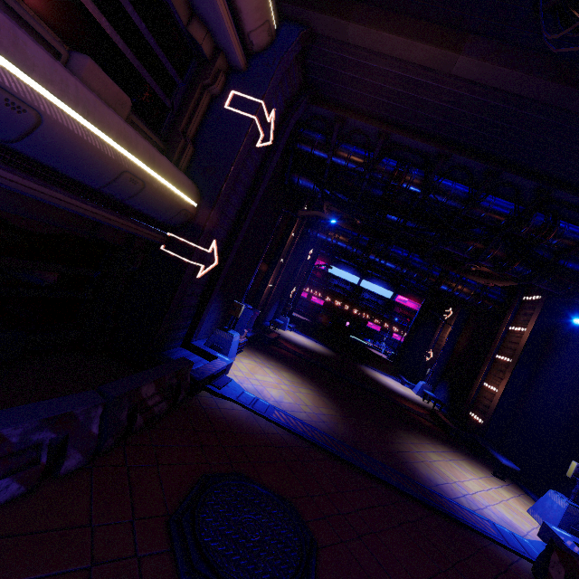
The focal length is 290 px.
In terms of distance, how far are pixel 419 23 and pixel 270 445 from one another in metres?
9.69

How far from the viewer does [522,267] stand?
10.5 m

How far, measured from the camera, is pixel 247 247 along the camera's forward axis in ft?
37.9

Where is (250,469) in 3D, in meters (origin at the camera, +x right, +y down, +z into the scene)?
(-0.73, 3.31, 5.34)

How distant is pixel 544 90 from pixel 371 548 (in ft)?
30.7

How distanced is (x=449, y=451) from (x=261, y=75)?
1439 centimetres

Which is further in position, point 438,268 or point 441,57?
point 438,268

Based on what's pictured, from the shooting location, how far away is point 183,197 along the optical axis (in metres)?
6.45

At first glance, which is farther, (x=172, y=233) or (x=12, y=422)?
(x=172, y=233)

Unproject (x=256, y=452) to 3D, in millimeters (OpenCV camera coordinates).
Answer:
(-674, 3331, 5906)

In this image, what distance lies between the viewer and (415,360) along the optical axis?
2941 cm

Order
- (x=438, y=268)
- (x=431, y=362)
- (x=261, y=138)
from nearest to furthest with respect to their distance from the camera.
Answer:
(x=261, y=138), (x=438, y=268), (x=431, y=362)

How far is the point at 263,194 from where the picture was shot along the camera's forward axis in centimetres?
1078

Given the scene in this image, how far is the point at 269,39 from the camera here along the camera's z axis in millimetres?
6938

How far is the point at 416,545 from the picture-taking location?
17.4 feet

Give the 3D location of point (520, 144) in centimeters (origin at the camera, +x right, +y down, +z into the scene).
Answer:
(610, -383, 764)

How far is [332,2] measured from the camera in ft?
21.4

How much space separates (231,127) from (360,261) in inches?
1412

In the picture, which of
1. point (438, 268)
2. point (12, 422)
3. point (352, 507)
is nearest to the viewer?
point (12, 422)

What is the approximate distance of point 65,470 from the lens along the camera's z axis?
3.65m

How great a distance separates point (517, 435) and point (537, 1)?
49.7 feet

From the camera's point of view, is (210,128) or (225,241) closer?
(210,128)

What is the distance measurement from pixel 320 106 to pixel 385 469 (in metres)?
10.9
